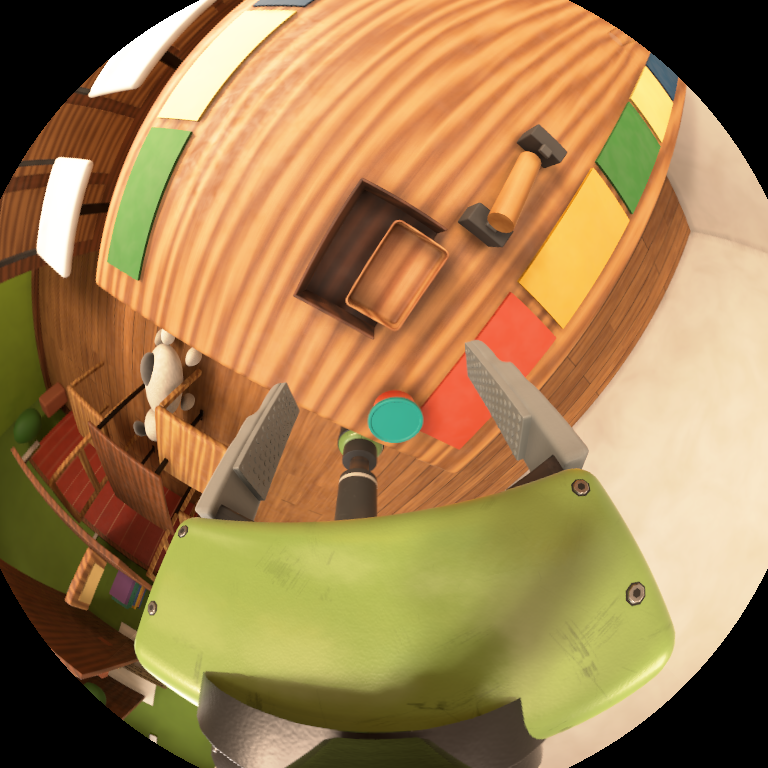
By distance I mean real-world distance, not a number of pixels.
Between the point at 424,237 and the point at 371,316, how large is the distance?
0.473ft

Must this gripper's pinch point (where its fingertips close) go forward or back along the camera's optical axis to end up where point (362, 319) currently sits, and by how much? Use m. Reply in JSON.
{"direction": "forward", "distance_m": 0.278}

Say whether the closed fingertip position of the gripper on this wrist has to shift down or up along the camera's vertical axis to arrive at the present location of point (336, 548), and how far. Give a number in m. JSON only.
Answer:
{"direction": "down", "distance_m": 0.033}

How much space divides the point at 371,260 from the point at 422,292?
94mm

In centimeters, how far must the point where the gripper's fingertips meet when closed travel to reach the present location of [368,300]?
28.9

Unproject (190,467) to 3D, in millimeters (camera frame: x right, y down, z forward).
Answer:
(-1067, 460, 1082)

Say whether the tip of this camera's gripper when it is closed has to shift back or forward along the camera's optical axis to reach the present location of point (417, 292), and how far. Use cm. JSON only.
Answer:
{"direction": "forward", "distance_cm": 24.3}

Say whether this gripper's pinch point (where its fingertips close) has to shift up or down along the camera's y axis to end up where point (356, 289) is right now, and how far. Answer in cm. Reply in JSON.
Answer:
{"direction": "up", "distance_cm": 14.9}

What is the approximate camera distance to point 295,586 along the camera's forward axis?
3.4cm

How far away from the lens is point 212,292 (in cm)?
38.7

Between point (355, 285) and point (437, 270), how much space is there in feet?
0.402

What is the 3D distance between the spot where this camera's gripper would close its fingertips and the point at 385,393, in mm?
347

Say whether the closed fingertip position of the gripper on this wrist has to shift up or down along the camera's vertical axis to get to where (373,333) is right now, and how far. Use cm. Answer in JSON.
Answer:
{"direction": "up", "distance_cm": 7.6}

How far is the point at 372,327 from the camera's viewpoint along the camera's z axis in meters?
0.421

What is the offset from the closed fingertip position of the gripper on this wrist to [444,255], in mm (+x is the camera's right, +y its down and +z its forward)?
(96, -192, 203)

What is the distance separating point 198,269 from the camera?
1.186 ft

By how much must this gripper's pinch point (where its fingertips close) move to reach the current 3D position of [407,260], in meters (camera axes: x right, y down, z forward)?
(0.041, -0.191, 0.225)

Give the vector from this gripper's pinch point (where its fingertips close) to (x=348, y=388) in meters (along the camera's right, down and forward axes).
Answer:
(-0.065, 0.012, 0.349)

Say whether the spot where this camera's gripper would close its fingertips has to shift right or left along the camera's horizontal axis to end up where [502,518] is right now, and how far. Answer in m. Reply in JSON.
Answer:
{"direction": "right", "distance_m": 0.025}

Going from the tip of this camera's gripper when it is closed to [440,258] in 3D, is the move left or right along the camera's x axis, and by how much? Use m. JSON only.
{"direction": "right", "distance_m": 0.093}
